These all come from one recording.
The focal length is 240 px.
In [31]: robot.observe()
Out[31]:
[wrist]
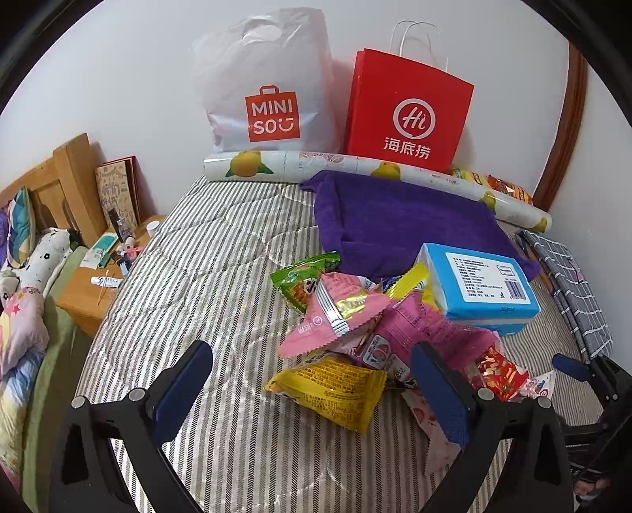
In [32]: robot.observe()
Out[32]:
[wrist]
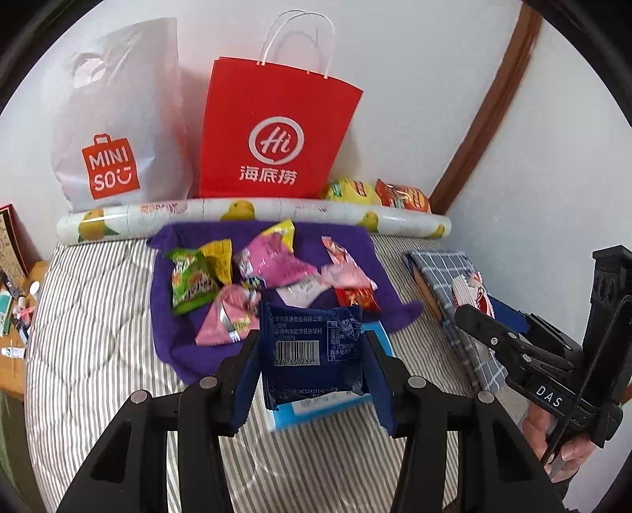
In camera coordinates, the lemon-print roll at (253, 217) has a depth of 37 cm.
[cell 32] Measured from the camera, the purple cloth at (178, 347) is 21 cm away.
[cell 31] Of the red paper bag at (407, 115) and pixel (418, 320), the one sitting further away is the red paper bag at (407, 115).
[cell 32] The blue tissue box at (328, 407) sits 21 cm from the camera.
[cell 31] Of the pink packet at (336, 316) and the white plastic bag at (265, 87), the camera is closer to the pink packet.
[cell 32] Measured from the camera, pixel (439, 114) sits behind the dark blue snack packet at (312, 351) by 36 cm.
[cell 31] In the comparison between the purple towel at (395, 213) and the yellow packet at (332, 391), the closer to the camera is the yellow packet.
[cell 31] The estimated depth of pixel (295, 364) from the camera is 20 cm.
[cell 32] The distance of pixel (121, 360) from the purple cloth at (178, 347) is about 9 cm.
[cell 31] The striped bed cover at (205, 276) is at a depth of 26 cm.
